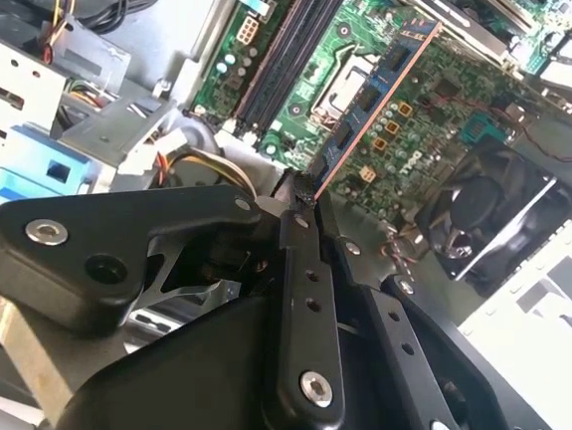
Q1. Tell me how far into the scene the surface at [41, 33] sits, measured from the camera.
A1. That's 27.8 cm.

Q2. How far off is the green motherboard at [439, 100] from whoever took this picture?
A2. Maybe 34.9 cm.

Q3. Distance from camera: which is greater, the surface at [29, 4] or the surface at [57, 140]?
A3. The surface at [29, 4] sits farther back.

Q4. From this vantage point, how far off is the surface at [413, 267]?
A4. Around 35.3 cm.

Q5. Determine whether the surface at [215, 132] is located at a distance greater than 30 cm from the camera. Return a boolean.
A5. True

Q6. Estimate depth: the surface at [139, 246].
A6. Depth: 7.8 cm.

